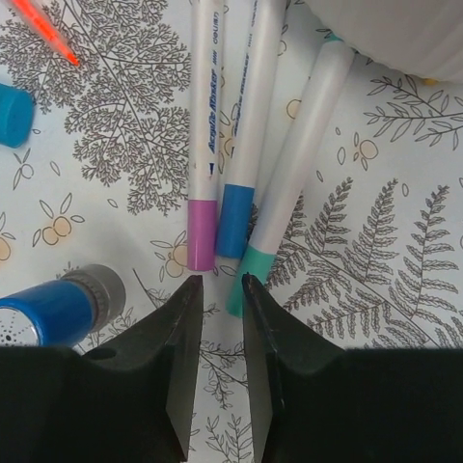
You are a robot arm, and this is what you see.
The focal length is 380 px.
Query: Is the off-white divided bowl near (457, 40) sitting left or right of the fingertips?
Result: That's right.
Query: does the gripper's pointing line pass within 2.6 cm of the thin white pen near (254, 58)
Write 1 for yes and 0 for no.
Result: 0
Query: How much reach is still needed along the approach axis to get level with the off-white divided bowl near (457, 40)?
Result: Approximately 1.9 cm.
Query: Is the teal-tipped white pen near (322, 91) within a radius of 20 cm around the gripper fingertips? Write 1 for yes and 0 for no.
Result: 1
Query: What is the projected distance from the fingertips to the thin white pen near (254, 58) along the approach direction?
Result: 7.3 cm along the approach axis.
